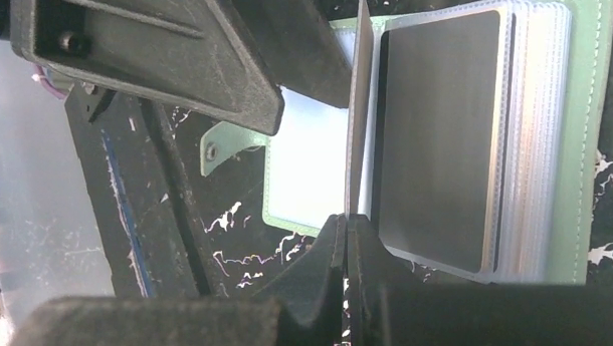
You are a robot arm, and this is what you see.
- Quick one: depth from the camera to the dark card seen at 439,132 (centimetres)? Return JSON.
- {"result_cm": 15.3}
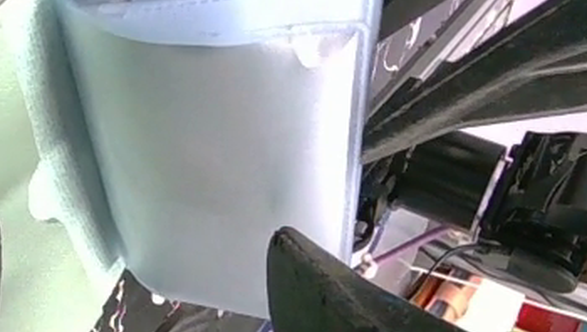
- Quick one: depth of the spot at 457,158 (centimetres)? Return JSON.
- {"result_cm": 49.1}
